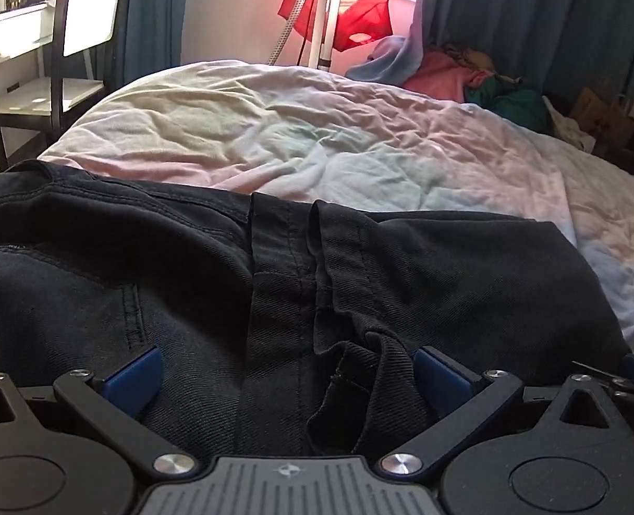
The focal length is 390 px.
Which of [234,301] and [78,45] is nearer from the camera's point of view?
[234,301]

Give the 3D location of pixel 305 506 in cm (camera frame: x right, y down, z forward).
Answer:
(-0.1, 3.9, 5.2)

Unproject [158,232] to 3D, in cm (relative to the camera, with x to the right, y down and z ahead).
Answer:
(-9.9, -1.6, 23.1)

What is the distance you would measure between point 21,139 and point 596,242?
2.21m

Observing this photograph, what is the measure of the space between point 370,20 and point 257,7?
0.62 m

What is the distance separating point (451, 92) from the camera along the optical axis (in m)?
1.29

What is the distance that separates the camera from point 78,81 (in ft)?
4.16

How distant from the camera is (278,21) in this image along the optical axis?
1.56 m

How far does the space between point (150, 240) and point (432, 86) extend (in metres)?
1.35

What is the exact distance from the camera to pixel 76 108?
116.7 cm

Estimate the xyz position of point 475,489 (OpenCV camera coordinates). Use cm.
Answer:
(2.7, 3.8, 5.3)

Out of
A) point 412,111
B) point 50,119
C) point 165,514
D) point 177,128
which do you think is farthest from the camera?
point 50,119

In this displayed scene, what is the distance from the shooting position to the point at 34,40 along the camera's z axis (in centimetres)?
96.9

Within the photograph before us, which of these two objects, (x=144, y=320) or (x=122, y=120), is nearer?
(x=144, y=320)

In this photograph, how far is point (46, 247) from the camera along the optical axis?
8.73 inches

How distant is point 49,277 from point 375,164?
0.38 m

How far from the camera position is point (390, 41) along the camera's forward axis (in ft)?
4.37

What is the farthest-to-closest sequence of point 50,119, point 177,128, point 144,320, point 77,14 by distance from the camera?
point 50,119 → point 77,14 → point 177,128 → point 144,320

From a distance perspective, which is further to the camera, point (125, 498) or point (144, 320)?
point (144, 320)

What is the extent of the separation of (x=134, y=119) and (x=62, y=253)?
0.30m

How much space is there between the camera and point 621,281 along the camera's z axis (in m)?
0.34

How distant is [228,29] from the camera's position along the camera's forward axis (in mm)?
1585

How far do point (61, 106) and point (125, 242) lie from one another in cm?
123.6
